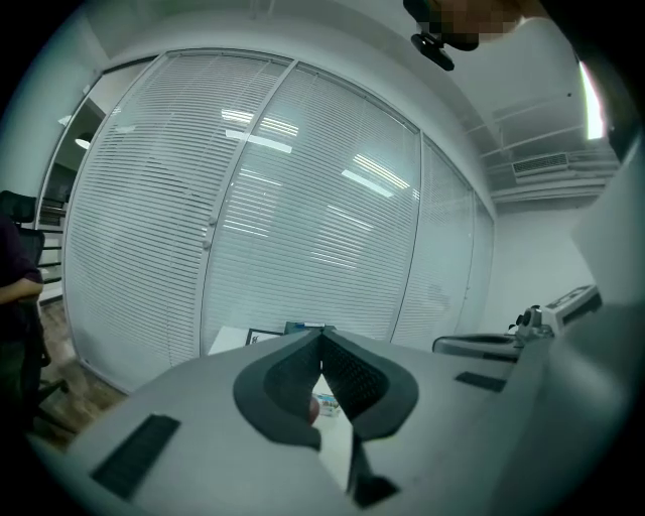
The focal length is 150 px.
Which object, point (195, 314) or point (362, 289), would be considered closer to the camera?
point (195, 314)

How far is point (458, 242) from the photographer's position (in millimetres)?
1090

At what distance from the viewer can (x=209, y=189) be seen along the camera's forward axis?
0.493 m

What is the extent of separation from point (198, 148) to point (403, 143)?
3.943 feet

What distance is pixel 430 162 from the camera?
37.05 inches

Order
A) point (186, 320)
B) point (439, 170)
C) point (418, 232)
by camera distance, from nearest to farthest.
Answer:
point (186, 320)
point (418, 232)
point (439, 170)

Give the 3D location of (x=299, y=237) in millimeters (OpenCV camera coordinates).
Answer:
(-96, -80, 634)

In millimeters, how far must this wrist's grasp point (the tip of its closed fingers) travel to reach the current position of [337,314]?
649

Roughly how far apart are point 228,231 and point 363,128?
0.916 metres

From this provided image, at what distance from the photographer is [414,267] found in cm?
87.6

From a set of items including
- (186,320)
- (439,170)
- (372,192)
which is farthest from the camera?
(439,170)

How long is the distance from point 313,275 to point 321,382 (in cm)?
41.3

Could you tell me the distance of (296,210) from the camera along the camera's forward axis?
623mm

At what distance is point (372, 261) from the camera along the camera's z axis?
76.3 centimetres

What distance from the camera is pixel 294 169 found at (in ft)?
1.997

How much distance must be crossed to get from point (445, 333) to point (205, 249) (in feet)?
6.247

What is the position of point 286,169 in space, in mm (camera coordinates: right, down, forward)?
(-155, -376, 597)

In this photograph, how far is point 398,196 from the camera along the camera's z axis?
2.662 ft

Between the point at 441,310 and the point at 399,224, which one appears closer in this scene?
the point at 399,224

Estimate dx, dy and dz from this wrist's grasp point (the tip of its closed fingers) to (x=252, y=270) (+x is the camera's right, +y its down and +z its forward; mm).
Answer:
(-290, 5, 466)

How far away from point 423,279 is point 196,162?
4.642 ft

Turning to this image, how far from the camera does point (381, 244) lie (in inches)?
30.67

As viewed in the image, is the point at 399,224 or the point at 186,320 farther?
the point at 399,224

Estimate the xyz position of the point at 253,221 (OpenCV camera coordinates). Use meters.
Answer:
(-0.276, -0.140, 0.567)

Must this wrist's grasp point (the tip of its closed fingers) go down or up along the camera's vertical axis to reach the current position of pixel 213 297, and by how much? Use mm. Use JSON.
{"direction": "down", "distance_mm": 116}

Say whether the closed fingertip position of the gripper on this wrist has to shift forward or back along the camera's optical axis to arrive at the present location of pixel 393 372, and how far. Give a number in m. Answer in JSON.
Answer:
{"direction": "back", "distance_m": 0.055}

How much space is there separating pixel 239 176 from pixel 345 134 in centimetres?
58.8
